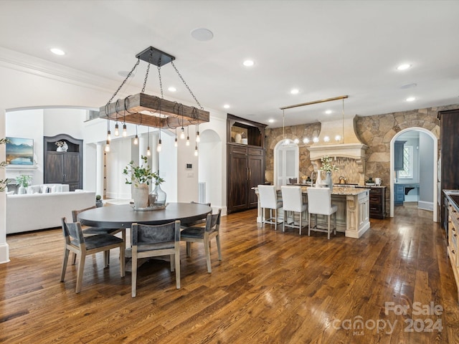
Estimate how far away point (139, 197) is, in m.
3.336
